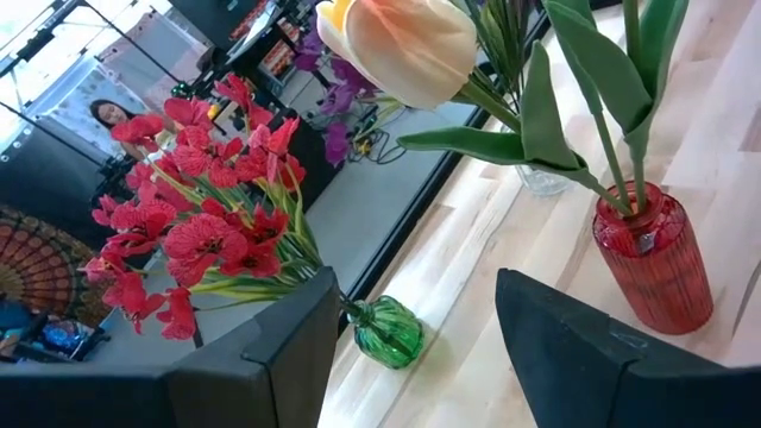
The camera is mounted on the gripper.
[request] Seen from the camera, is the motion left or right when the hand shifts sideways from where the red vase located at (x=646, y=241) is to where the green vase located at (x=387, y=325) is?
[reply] left
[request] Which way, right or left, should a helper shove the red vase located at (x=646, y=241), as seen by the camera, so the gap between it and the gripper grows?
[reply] right
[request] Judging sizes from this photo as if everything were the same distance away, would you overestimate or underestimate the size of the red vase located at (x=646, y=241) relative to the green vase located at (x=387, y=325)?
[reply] overestimate
